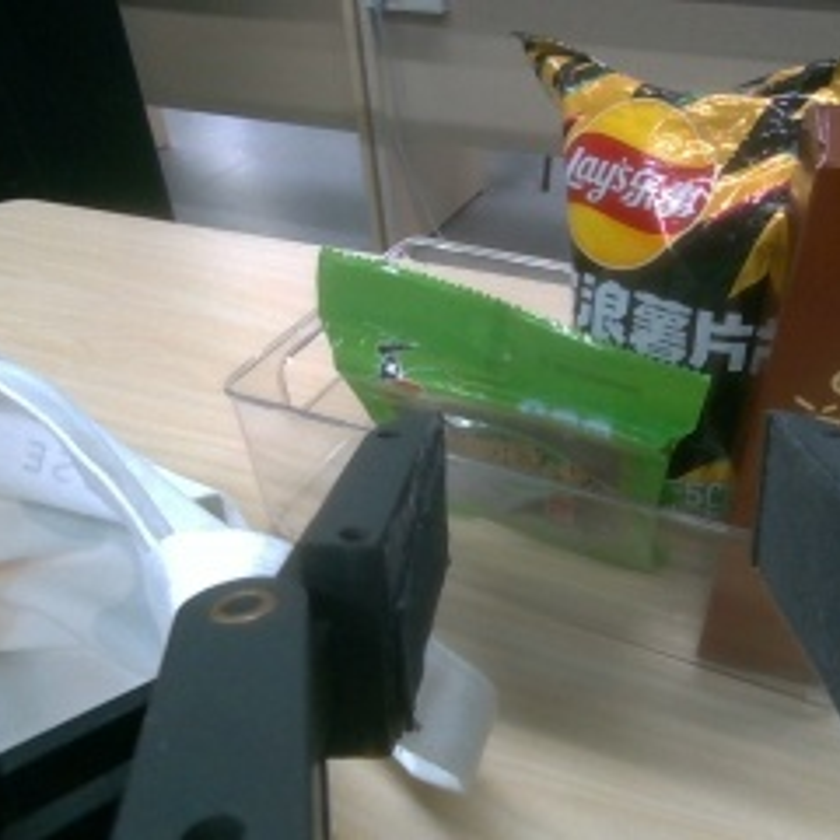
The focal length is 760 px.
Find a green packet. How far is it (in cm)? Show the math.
Pixel: (575, 411)
Edges: (323, 319), (671, 447)
Size in the image = sqrt((671 - 323)^2 + (447 - 319)^2) = 371 px
Physical size: about 11.0 cm
Distance = focal length * physical size / size in the image = 760 * 11.0 / 371 = 22.5 cm
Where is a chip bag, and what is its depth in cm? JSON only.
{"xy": [680, 159], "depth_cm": 24.6}
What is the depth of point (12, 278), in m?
0.535
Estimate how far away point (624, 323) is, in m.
0.270
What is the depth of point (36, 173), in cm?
138.0
